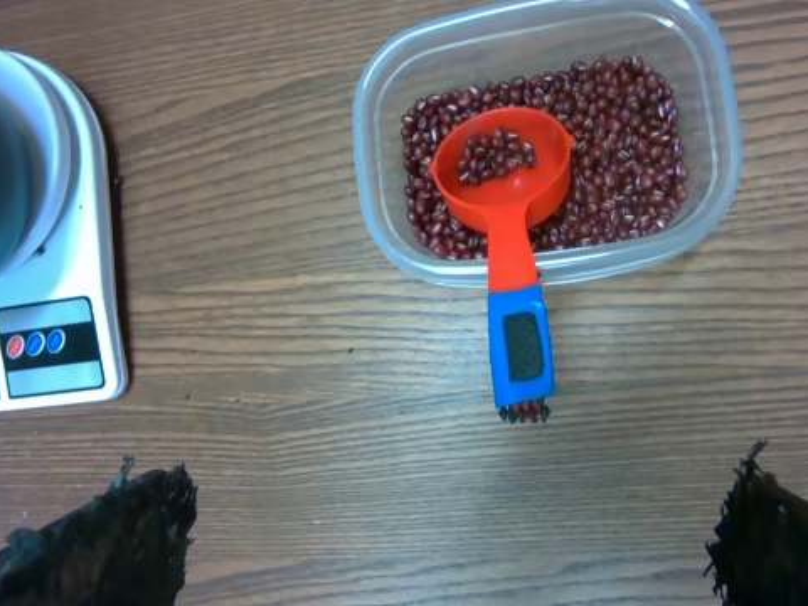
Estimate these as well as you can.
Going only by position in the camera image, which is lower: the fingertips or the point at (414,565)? The point at (414,565) is lower in the camera image.
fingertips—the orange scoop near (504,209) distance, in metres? 0.159 m, roughly.
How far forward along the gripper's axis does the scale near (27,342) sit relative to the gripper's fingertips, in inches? Roughly 8.3 in.
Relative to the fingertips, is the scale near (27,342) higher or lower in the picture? In the picture, the scale near (27,342) appears higher than the fingertips.
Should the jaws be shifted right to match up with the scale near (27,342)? No.
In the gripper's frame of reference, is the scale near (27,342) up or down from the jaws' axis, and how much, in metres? Move the gripper 0.087 m down.
